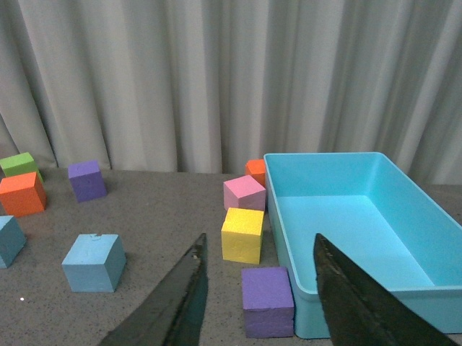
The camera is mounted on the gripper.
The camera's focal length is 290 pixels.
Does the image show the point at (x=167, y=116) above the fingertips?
Yes.
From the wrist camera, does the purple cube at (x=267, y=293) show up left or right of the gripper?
Right.
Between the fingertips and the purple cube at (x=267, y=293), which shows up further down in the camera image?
The purple cube at (x=267, y=293).
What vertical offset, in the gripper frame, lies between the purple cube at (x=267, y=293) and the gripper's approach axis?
Down: 221 mm.
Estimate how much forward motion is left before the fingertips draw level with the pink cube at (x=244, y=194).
Approximately 352 mm.
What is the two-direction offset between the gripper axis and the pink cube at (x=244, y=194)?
Right: 14 mm, then down: 214 mm.
